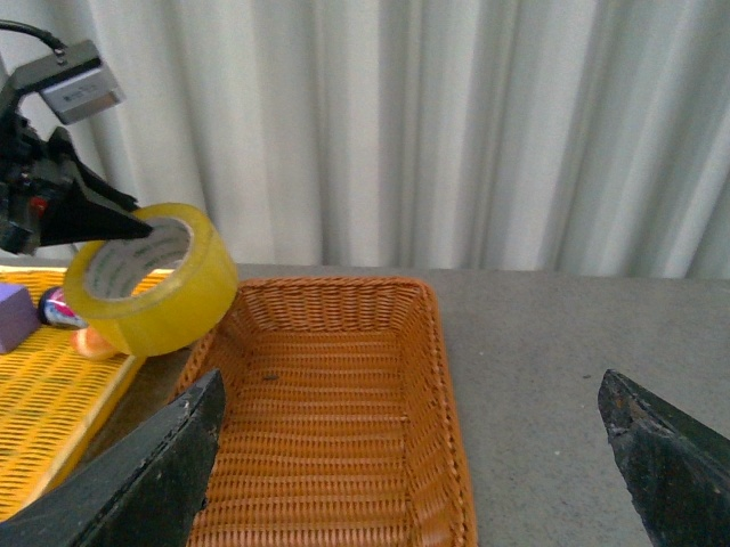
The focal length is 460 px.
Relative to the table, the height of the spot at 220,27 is 0.34 m.
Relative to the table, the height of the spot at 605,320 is 0.00 m.
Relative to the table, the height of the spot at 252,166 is 0.16 m.
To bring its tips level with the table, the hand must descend 0.27 m.
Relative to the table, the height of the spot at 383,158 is 0.18 m.
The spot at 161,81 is 0.28 m above the table.
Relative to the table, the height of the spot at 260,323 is 0.02 m.
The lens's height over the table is 0.34 m.
